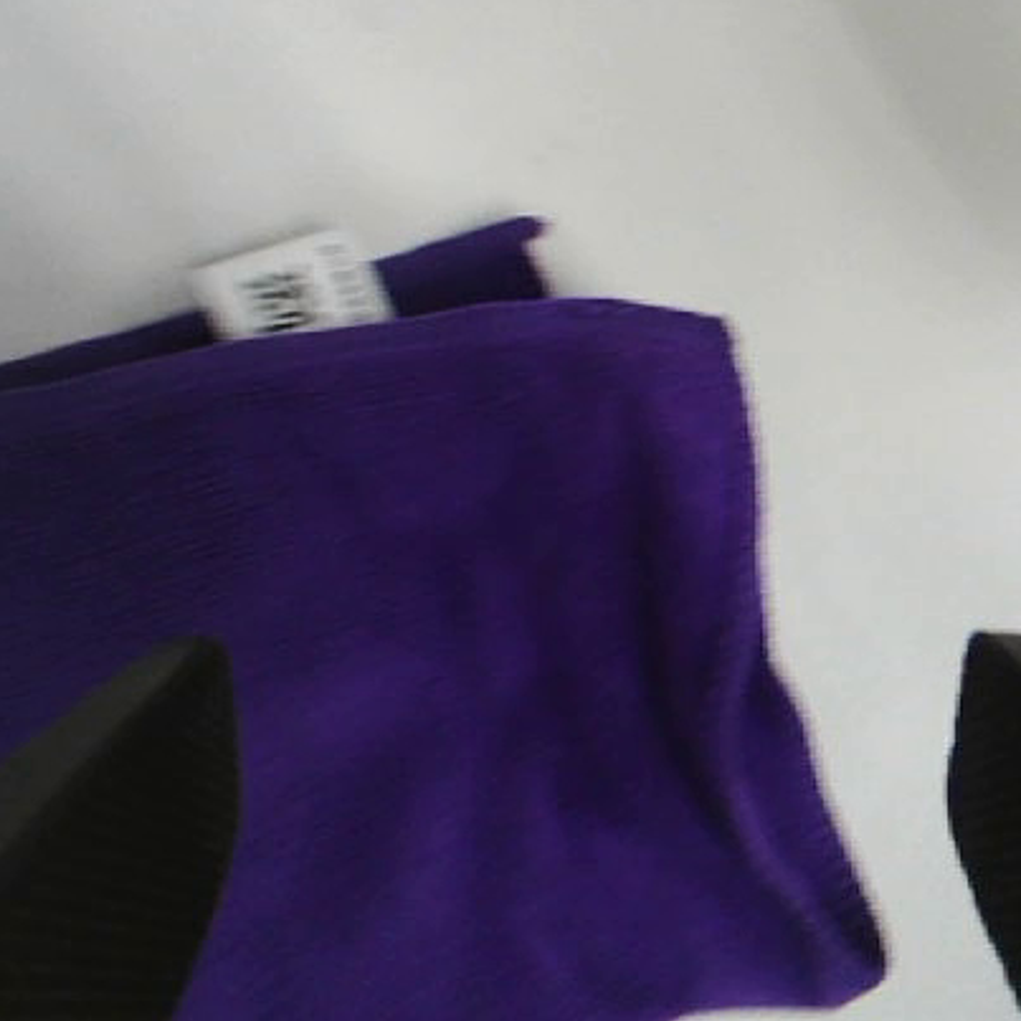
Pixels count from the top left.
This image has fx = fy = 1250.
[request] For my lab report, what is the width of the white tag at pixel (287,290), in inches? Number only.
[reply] 0.6
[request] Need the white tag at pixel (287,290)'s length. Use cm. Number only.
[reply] 3.0
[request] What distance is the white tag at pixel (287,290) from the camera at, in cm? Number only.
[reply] 20.6
